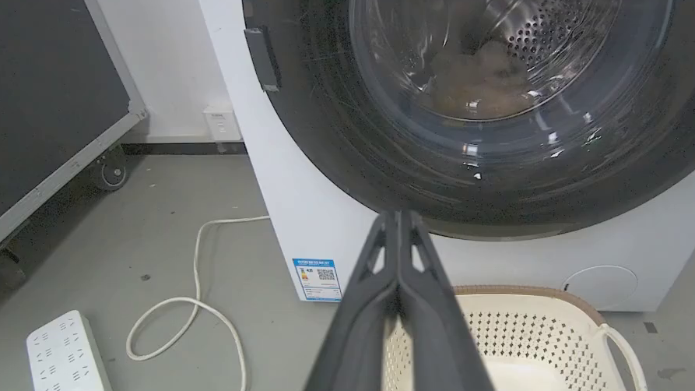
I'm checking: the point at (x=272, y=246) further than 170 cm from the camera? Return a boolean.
False
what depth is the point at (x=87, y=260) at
95.5 cm
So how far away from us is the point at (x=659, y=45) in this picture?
32.0 cm
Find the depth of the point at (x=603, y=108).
37.9 cm
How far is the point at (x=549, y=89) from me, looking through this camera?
41.5 cm
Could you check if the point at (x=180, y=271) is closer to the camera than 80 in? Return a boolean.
True
